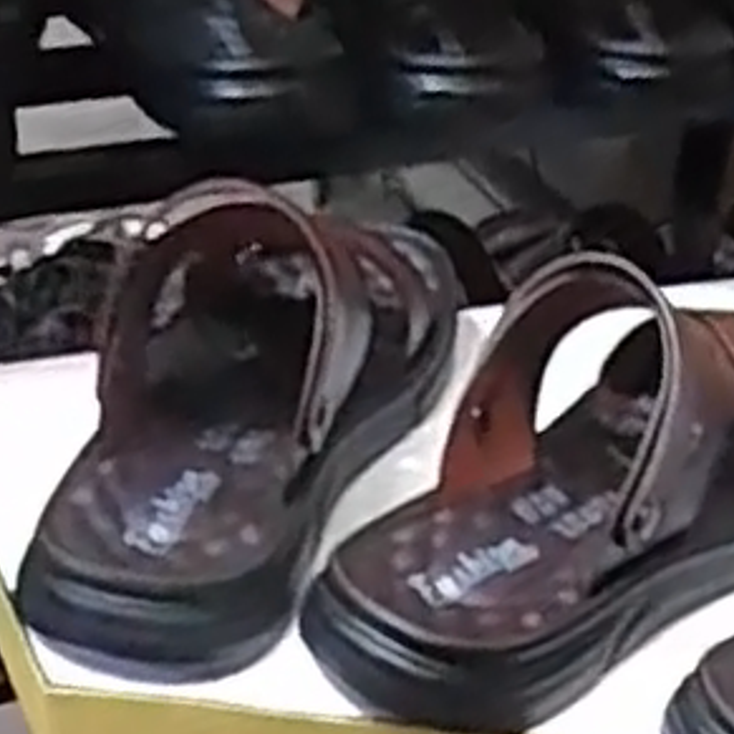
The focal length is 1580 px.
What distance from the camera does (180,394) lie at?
0.601 metres

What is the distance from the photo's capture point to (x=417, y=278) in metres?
0.677

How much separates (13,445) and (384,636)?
0.241 metres

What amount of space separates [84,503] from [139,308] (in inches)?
3.16

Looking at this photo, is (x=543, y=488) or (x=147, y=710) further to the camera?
(x=543, y=488)

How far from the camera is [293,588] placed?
0.534m

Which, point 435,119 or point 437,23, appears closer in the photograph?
point 435,119

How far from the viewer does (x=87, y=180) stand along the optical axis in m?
0.664

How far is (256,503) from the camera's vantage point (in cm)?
53.2

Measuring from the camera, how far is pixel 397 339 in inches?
25.94

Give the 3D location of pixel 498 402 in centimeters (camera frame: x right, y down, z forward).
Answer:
(4.6, 1.2, 55.1)

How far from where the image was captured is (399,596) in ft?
1.642

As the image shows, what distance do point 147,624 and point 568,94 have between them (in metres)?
0.349

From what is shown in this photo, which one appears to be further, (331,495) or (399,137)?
(399,137)

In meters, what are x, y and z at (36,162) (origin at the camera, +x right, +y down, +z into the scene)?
(-0.132, -0.081, 0.654)

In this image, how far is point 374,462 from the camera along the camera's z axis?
617 mm

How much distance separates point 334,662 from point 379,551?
0.135 ft

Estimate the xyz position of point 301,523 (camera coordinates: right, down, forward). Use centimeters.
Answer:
(-2.2, 5.4, 54.2)

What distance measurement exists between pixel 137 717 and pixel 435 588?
0.103 meters

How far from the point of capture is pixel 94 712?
19.21 inches

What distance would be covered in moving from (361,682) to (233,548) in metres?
0.062

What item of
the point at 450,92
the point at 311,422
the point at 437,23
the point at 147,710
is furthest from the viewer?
the point at 437,23

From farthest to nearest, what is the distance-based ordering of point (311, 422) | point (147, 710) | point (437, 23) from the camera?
point (437, 23) > point (311, 422) > point (147, 710)
